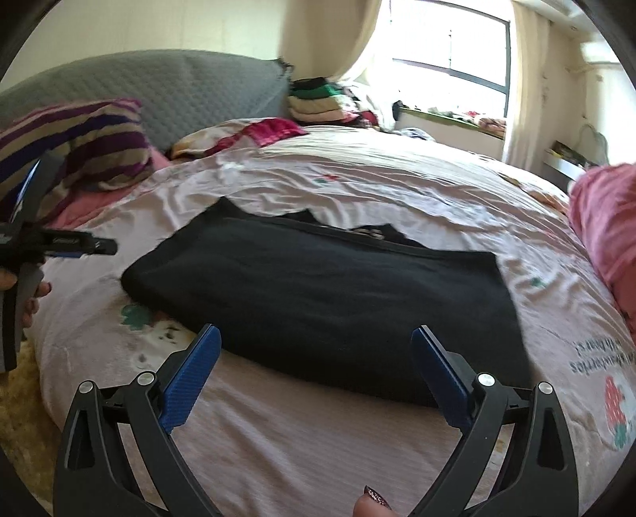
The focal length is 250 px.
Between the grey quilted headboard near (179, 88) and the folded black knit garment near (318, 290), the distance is 120.2 centimeters.
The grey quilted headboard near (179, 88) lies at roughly 79.6 centimeters from the camera.
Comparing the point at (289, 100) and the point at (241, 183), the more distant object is the point at (289, 100).
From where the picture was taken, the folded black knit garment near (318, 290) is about 23.1 centimeters away.
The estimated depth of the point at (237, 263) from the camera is 24.9 centimeters.
